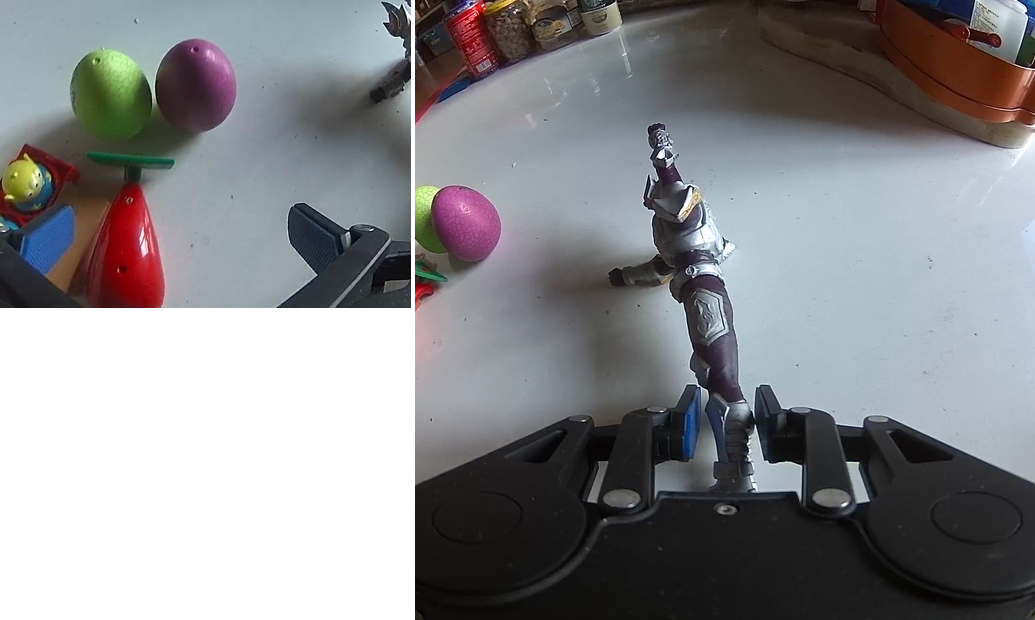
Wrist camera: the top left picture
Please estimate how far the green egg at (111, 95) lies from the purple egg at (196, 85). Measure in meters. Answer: I'd say 0.044 meters.
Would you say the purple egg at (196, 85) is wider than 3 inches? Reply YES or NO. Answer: NO.
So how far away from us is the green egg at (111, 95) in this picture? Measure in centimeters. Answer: It's about 19.1 centimeters away.
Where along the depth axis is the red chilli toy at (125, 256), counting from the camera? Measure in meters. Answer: I'd estimate 0.173 meters.
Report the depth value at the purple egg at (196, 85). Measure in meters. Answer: That's 0.193 meters.
